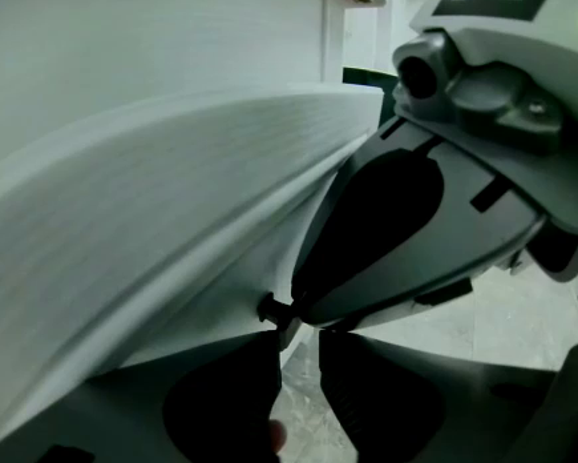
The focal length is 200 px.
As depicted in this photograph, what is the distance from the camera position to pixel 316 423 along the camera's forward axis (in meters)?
0.382

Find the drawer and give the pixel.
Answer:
[117,210]

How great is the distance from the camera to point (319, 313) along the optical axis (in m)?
0.108

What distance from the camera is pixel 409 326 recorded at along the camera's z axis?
0.558m

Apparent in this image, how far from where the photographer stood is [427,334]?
525 mm
